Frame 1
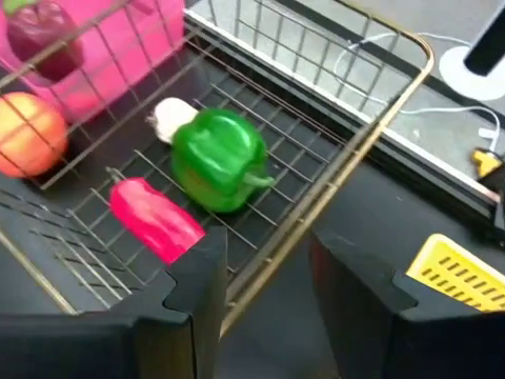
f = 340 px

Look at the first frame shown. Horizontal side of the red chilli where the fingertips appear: right
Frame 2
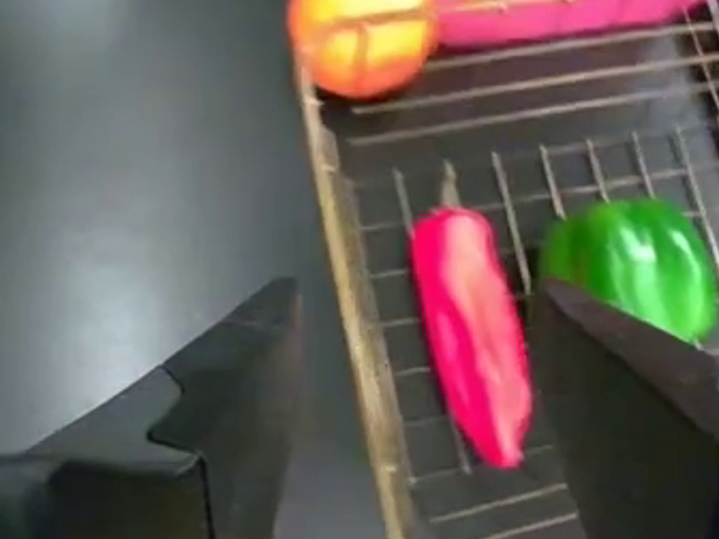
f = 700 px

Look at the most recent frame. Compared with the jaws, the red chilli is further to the right in the image.
